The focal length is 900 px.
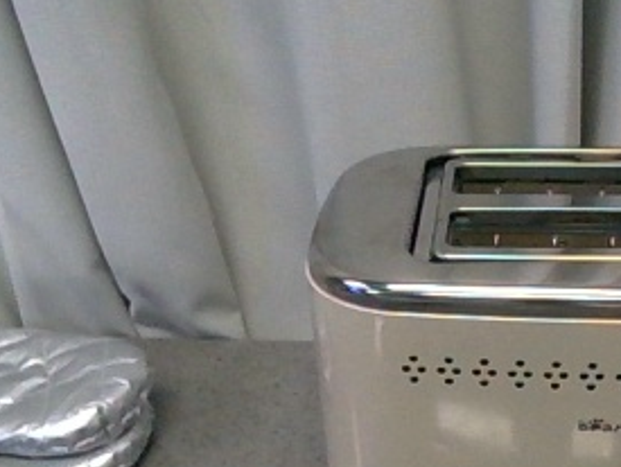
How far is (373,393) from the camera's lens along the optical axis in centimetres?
34.8

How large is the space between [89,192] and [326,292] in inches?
11.66

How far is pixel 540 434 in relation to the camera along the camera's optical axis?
1.097 feet

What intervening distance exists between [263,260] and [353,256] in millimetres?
290

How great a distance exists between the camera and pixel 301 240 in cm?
61.9

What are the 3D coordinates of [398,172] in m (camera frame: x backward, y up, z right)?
(-0.421, 0.028, 0.041)

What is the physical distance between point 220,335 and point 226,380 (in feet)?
0.18

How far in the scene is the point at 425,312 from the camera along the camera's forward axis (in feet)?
1.06

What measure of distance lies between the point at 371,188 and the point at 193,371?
25.7 centimetres

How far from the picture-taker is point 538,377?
0.32 metres

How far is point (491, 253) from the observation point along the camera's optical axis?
0.34m

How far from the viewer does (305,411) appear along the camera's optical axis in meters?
0.56

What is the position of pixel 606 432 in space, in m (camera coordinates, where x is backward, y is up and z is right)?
(-0.329, -0.076, 0.113)

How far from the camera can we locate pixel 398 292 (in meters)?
0.33

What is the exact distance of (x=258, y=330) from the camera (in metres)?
0.66

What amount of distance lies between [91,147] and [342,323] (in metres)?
0.29

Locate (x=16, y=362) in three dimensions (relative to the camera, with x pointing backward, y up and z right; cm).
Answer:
(-56.9, -7.9, -17.4)

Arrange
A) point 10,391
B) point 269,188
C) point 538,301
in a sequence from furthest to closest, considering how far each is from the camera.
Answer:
point 269,188, point 10,391, point 538,301

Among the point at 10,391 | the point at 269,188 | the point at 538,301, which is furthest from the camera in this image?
the point at 269,188

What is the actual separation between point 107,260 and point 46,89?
4.74 inches

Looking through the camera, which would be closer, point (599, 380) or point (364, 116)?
point (599, 380)

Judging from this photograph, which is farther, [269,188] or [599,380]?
[269,188]
